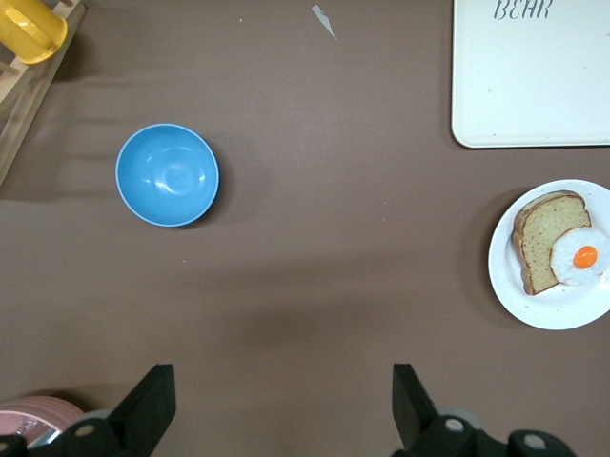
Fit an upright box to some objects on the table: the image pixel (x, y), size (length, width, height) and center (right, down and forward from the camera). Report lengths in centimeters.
- blue bowl: [167, 174], [13.3, 13.0, 4.1], [-18.6, -7.2, 51.3] cm

